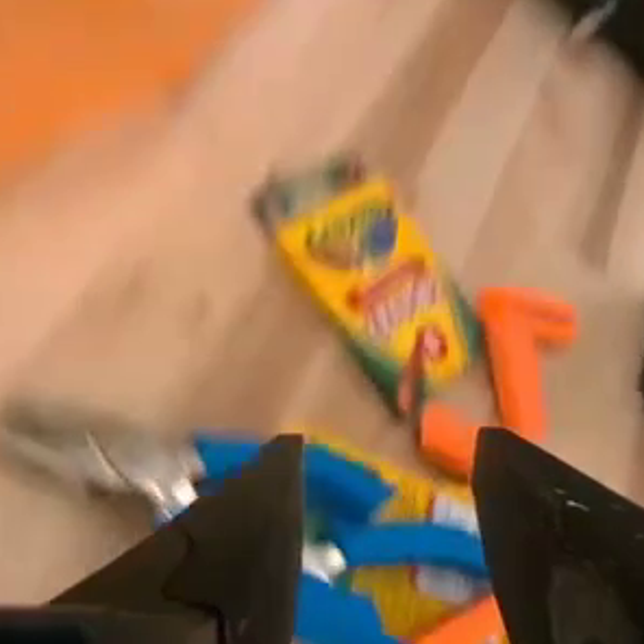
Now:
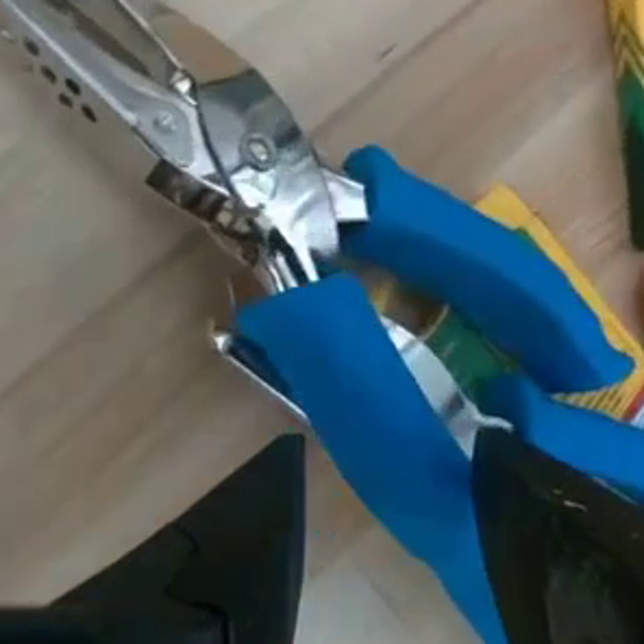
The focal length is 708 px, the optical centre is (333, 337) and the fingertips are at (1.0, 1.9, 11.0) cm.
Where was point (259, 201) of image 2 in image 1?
[144, 481]
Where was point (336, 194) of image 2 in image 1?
[183, 462]
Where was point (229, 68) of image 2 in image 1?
[112, 426]
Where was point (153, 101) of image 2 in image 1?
[80, 456]
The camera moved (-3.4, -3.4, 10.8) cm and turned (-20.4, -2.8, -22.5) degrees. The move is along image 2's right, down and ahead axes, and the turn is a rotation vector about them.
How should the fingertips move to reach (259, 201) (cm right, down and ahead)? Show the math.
In image 1: (144, 481)
Lens distortion: small
Corrected for the turn = (144, 481) rotated by (20.4, 2.8, 22.5) degrees = (187, 156)
Parallax in x = 187 - 259 = -72 px
Pixels from centre = 187 - 333 = -146 px
Depth = (focal length × move right - pixels from centre × move ahead) / parallax = (708 × (-3.4) - (-146) × 10.8) / (-72) = (-2407.2 - (-1576.8)) / (-72) = -830.4 / (-72) = 11.5 cm
Right of the camera = (x - centre x) × depth / focal length = (259 - 333) × 11.5 / 708 = -1.2 cm
Down from the camera = (y - centre y) × depth / focal length = (201 - 337) × 11.5 / 708 = -2.2 cm
Offset = (right, down, depth) - fingertips = (-1.2, -2.2, 11.5) - (1.0, 1.9, 11.0) = (-2.2, -4.1, 0.5) cm
Would the fingertips close on that exact spot? no
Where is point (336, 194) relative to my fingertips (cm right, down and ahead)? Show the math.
In image 1: (183, 462)
Lens distortion: small
Corrected for the turn = (183, 462) rotated by (20.4, 2.8, 22.5) degrees = (229, 153)
Parallax in x = 229 - 336 = -107 px
Pixels from centre = 229 - 333 = -104 px
Depth = (focal length × move right - pixels from centre × move ahead) / parallax = (708 × (-3.4) - (-104) × 10.8) / (-107) = (-2407.2 - (-1123.2)) / (-107) = -1284 / (-107) = 12.0 cm
Right of the camera = (x - centre x) × depth / focal length = (336 - 333) × 12.0 / 708 = 0.1 cm
Down from the camera = (y - centre y) × depth / focal length = (194 - 337) × 12.0 / 708 = -2.4 cm
Offset = (right, down, depth) - fingertips = (0.1, -2.4, 12.0) - (1.0, 1.9, 11.0) = (-0.9, -4.3, 1.0) cm
Would the fingertips close on that exact spot? no
